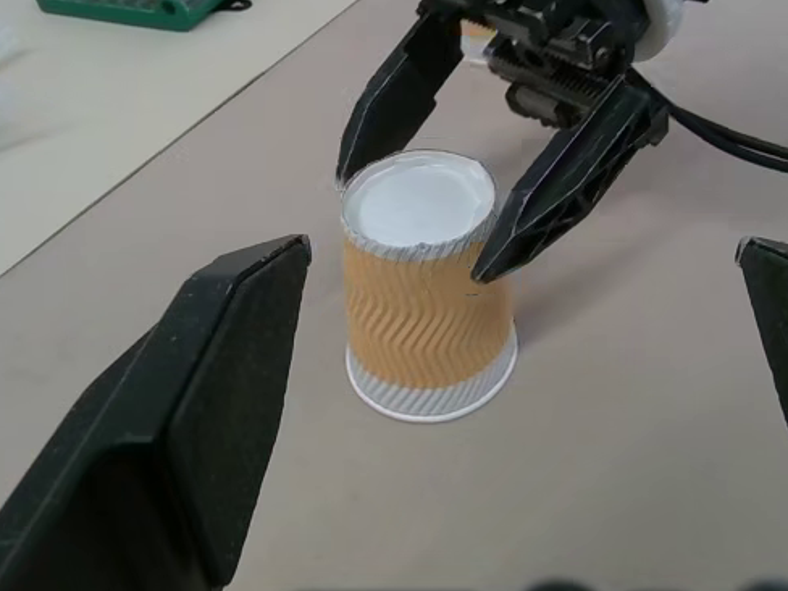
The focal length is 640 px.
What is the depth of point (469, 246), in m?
0.192
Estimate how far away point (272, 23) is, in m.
0.471
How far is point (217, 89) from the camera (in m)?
0.404
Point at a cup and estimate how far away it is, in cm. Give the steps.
Location: (425, 288)
Edge pixels: (345, 289), (508, 283)
Apparent span = sqrt((508 - 345)**2 + (289 - 283)**2) = 163 px
Real span ~ 5.3 cm
Distance = focal length * real span / apparent span = 640 * 5.3 / 163 = 20.8 cm
